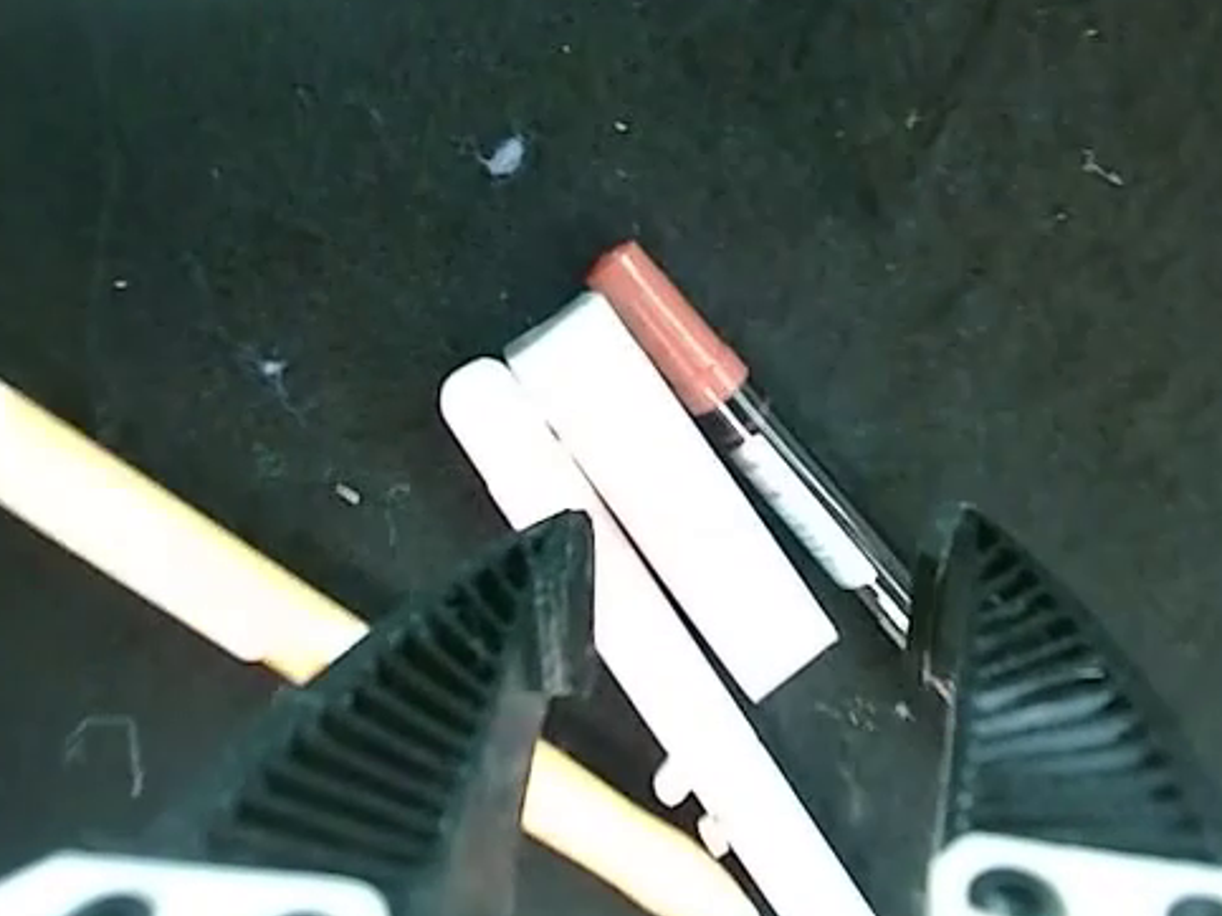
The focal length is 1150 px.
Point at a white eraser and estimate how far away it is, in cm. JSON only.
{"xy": [666, 504], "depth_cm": 17.1}
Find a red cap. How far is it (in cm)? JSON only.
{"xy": [674, 317], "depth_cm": 17.2}
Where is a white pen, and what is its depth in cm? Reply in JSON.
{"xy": [654, 656], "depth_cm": 17.2}
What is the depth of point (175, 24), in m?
0.161
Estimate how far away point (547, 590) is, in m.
0.119
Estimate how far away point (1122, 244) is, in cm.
20.2
